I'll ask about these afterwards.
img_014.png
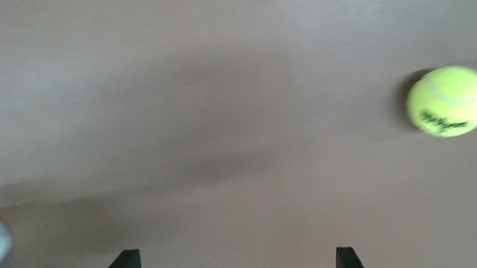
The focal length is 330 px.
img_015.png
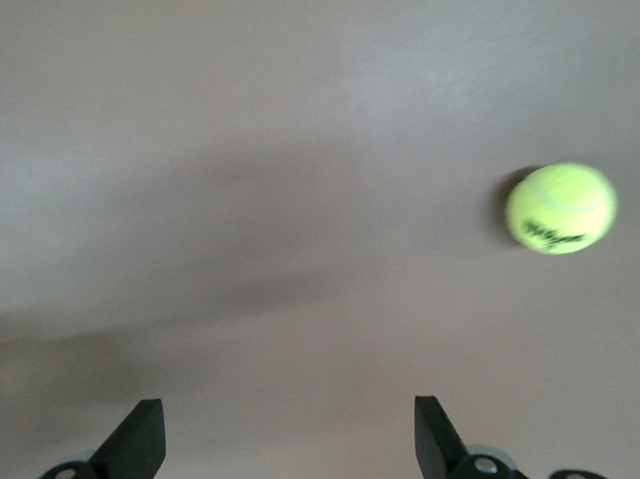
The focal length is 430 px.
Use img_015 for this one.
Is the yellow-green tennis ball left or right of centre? right
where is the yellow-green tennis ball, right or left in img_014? right
